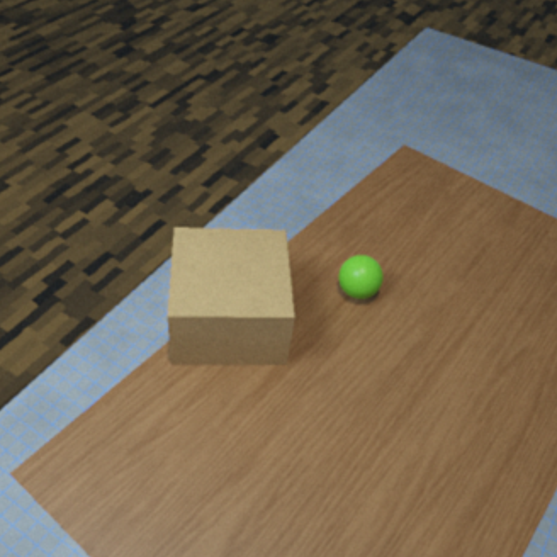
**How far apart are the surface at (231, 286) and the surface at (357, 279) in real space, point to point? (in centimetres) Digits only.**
13.2

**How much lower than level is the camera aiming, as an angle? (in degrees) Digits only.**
47

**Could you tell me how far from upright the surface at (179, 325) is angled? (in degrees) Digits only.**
1

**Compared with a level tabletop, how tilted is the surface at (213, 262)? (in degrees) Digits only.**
0

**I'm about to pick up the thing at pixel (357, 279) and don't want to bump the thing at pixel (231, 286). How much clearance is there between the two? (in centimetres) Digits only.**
5.6

